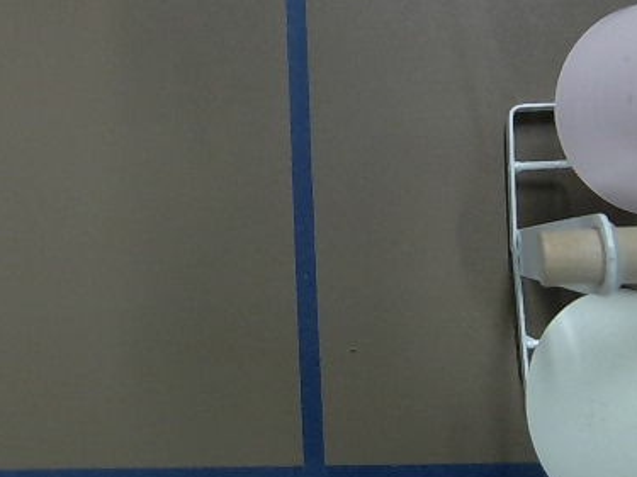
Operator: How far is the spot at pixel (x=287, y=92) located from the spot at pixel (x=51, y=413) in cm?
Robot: 19
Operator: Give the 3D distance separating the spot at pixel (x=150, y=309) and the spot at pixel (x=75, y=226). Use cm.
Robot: 6
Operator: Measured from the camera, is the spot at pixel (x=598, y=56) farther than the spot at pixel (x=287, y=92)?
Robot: no
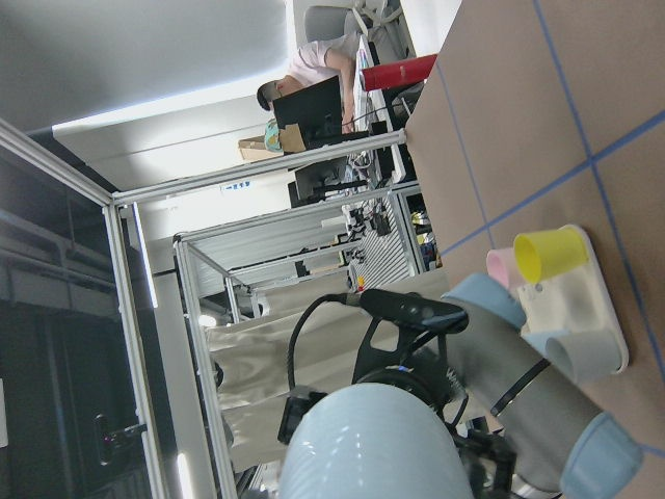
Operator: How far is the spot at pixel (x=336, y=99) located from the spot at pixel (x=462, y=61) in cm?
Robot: 134
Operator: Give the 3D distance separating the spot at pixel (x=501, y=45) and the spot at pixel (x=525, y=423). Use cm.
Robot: 63
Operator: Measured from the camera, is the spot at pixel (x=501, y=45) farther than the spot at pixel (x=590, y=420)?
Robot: yes
